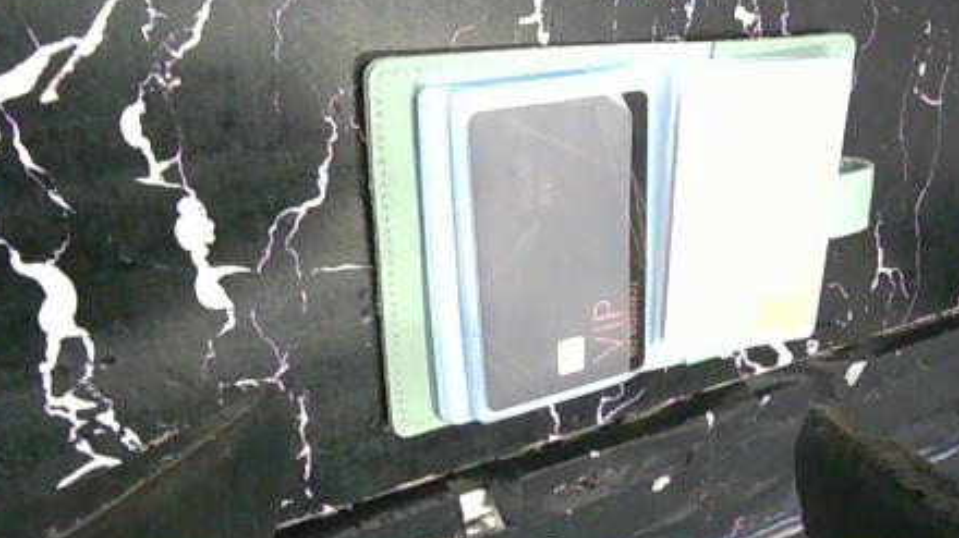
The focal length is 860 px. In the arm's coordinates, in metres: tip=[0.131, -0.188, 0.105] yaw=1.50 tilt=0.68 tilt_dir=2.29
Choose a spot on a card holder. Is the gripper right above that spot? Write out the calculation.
Card holder: at (761, 194)
Where the gripper would land: (373, 262)
Error right in the image ≈ 0.119 m
Error up in the image ≈ 0.004 m
Image right, in the arm's axes = (cos(yaw), sin(yaw)) = (cos(1.50), sin(1.50)) = (0.071, 0.997)
Image up, in the arm's axes = (-sin(yaw), cos(yaw)) = (-0.997, 0.071)
Move = error right × image right + error up × image up = 0.119 × (0.071, 0.997) + 0.004 × (-0.997, 0.071) = (0.004, 0.119) m
New position = tip + move = (0.131, -0.188) + (0.004, 0.119) = (0.135, -0.069) m
Distance to move = √(0.004² + 0.119²) = 0.119 m
Lined up (within 0.02 m)? 0.119 ≥ 0.02, so no
